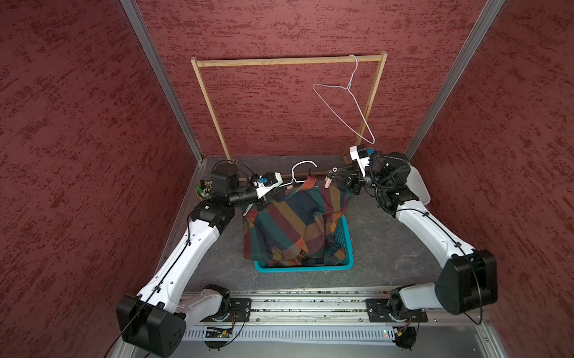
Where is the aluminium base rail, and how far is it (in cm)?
(317, 321), 73.8 cm
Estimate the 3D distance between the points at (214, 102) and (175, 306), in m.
0.848
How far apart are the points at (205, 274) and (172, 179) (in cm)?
45.8
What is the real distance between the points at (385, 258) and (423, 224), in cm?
42.7
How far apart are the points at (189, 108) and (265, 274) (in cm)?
82.7
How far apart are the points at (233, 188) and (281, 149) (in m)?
0.693
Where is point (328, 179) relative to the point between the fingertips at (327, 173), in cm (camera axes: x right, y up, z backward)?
0.2, -2.0, -0.7
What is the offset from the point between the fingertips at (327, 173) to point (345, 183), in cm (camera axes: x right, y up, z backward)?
5.3, -3.2, 1.1
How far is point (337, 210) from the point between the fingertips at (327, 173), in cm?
14.1
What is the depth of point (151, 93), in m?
0.850
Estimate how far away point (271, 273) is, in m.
0.835
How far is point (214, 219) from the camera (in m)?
0.507
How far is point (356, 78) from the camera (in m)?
0.909
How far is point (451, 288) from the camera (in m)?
0.434
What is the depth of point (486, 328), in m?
0.733
